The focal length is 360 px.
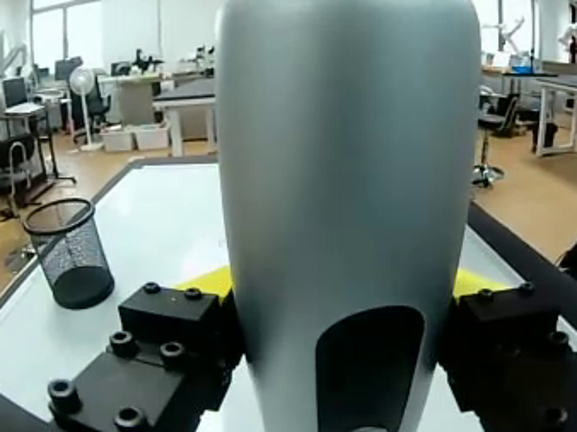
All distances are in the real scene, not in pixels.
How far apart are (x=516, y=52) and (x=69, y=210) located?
4871 millimetres

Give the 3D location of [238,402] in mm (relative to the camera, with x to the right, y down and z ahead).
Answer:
(-43, 144, 250)

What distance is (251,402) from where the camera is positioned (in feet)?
0.82

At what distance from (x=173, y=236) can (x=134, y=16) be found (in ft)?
18.24

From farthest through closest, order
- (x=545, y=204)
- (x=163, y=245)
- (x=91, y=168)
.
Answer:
(x=91, y=168)
(x=545, y=204)
(x=163, y=245)

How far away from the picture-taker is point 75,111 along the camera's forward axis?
413.9 centimetres

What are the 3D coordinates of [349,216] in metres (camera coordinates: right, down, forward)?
(0.011, 0.000, 0.068)

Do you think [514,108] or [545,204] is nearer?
[545,204]

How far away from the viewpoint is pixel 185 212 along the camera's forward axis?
563mm

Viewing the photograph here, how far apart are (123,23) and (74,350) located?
5804 millimetres

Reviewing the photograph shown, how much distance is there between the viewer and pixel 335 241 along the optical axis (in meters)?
0.07

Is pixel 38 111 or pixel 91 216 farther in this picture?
pixel 38 111

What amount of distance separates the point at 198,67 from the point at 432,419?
422.1cm

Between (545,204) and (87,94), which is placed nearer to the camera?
(545,204)

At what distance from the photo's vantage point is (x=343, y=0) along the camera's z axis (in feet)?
0.17

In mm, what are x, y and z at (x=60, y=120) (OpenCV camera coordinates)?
(-3653, -1241, 4744)

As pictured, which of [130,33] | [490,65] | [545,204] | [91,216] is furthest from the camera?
[130,33]

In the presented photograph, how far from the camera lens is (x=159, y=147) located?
12.436 feet

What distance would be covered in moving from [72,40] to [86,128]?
2.22 meters

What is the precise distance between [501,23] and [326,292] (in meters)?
5.88

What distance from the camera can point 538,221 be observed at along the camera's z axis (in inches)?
71.49

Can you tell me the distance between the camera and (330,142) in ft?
0.21

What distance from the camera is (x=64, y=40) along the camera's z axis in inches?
183.03
